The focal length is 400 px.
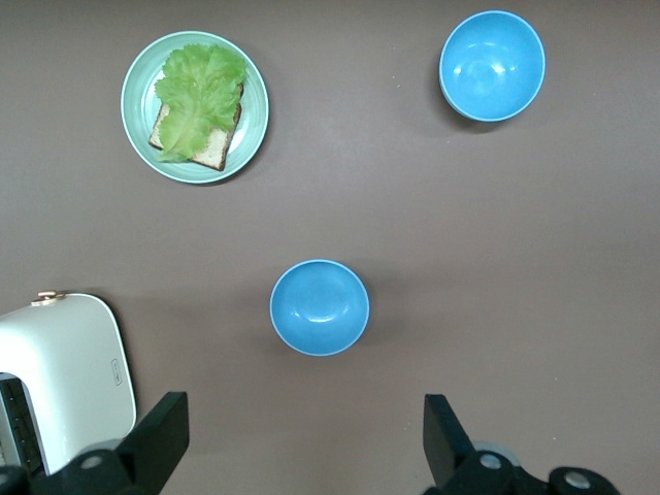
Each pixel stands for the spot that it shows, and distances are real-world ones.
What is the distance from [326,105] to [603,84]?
38.3 cm

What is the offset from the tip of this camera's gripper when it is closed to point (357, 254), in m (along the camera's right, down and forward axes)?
(0.045, -0.059, 0.417)

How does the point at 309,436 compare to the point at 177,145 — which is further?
the point at 309,436

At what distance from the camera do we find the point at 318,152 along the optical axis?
56.1cm

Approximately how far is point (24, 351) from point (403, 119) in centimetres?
54.2

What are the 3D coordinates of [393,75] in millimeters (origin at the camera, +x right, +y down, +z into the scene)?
(83, -242, 546)

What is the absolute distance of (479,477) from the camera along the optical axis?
9.7 centimetres

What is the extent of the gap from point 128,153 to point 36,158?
13.3cm

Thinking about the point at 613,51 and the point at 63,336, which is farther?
the point at 613,51

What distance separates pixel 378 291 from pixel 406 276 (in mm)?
46

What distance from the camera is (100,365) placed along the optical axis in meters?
0.536

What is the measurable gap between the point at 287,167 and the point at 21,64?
0.391 m

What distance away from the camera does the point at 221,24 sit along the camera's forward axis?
539 millimetres

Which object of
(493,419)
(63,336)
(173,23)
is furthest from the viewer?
(493,419)

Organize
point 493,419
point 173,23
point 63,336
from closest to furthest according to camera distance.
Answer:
point 63,336, point 173,23, point 493,419

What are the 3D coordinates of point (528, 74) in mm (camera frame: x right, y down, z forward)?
(254, -230, 515)

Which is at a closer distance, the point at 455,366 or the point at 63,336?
the point at 63,336

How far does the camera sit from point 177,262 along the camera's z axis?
1.917 ft

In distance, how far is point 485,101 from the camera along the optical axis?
1.778 feet

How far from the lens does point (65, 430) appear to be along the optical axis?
46.1cm

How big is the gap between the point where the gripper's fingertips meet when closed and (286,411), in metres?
0.492

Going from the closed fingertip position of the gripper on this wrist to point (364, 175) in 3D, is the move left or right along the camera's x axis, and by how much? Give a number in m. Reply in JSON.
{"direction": "right", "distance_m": 0.055}

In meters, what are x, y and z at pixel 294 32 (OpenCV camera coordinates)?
(-0.053, -0.298, 0.539)

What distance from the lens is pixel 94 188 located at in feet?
1.870

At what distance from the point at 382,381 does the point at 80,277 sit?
47.6cm

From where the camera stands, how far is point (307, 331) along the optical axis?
57.4cm

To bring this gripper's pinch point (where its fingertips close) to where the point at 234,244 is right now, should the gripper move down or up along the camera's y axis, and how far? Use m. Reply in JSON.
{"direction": "up", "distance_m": 0.072}
